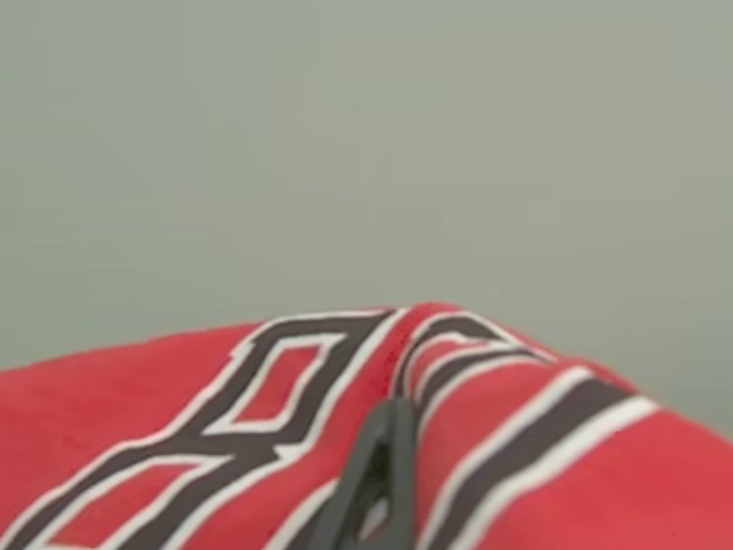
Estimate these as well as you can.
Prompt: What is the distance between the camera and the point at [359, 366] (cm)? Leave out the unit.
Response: 11.7

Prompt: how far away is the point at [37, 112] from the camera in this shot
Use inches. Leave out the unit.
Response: 19.9

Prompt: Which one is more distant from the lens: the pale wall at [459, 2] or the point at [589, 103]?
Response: point at [589, 103]

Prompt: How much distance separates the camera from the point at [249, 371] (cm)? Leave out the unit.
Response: 12.7

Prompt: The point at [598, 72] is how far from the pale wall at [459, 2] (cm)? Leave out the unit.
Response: 14.1

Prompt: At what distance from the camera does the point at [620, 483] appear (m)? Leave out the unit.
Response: 0.075

